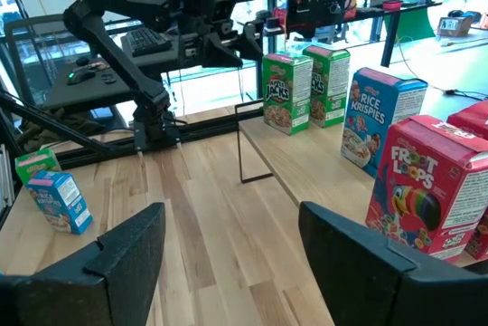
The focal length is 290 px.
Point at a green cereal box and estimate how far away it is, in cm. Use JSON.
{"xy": [287, 67], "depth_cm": 44.1}
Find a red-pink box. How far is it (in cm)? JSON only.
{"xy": [472, 119], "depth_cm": 24.6}
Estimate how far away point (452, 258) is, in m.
0.260
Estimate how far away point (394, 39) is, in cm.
288.6
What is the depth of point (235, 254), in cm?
49.1
